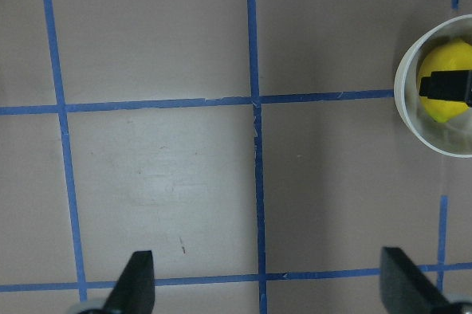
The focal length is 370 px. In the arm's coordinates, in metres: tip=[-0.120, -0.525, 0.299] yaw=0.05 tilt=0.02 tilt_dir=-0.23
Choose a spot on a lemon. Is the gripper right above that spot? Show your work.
Lemon: pixel (455, 55)
Spot straight below the gripper: (242, 140)
Offset right in the picture ≈ 0.230 m
Offset up in the picture ≈ 0.097 m
Picture right, in the arm's axes = (cos(yaw), sin(yaw)) = (cos(0.05), sin(0.05)) = (0.999, 0.050)
Picture up, in the arm's axes = (-sin(yaw), cos(yaw)) = (-0.050, 0.999)
Move = offset right * picture right + offset up * picture up = 0.230 * (0.999, 0.050) + 0.097 * (-0.050, 0.999) = (0.225, 0.108) m
Goal = tip + move = (-0.120, -0.525) + (0.225, 0.108) = (0.105, -0.417) m
Distance to move = sqrt(0.225^2 + 0.108^2) = 0.250 m
Lined up (within 0.02 m)? 0.250 >= 0.02, so no
